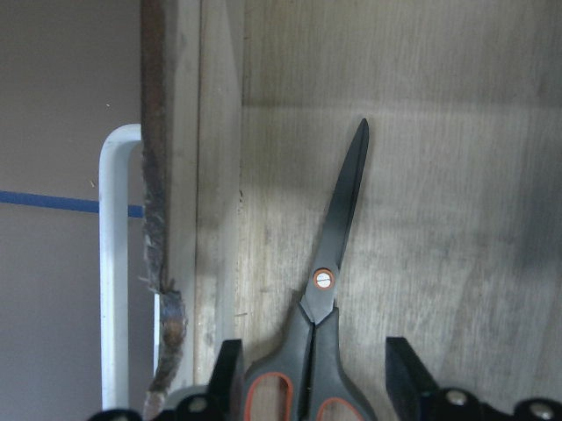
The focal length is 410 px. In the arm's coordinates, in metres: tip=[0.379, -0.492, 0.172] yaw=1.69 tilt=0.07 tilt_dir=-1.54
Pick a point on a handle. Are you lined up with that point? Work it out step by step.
Handle: at (285, 364)
Where the gripper would land: (313, 314)
Gap right in the image ≈ -0.014 m
Gap up in the image ≈ -0.028 m
Image right, in the arm's axes = (cos(yaw), sin(yaw)) = (cos(1.69), sin(1.69)) = (-0.119, 0.993)
Image up, in the arm's axes = (-sin(yaw), cos(yaw)) = (-0.993, -0.119)
Move = gap right · image right + gap up · image up = -0.014 · (-0.119, 0.993) + (-0.028) · (-0.993, -0.119) = (0.029, -0.011) m
Goal = tip + move = (0.379, -0.492) + (0.029, -0.011) = (0.408, -0.503) m
Distance to move = √(0.029² + (-0.011)²) = 0.031 m
Lined up (within 0.02 m)? 0.031 ≥ 0.02, so no
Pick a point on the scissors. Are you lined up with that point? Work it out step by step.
Scissors: at (307, 363)
Where the gripper would land: (313, 314)
Gap right in the image ≈ -0.003 m
Gap up in the image ≈ -0.029 m
Image right, in the arm's axes = (cos(yaw), sin(yaw)) = (cos(1.69), sin(1.69)) = (-0.119, 0.993)
Image up, in the arm's axes = (-sin(yaw), cos(yaw)) = (-0.993, -0.119)
Move = gap right · image right + gap up · image up = -0.003 · (-0.119, 0.993) + (-0.029) · (-0.993, -0.119) = (0.029, 0.000) m
Goal = tip + move = (0.379, -0.492) + (0.029, 0.000) = (0.408, -0.492) m
Distance to move = √(0.029² + 0.000²) = 0.029 m
Lined up (within 0.02 m)? 0.029 ≥ 0.02, so no
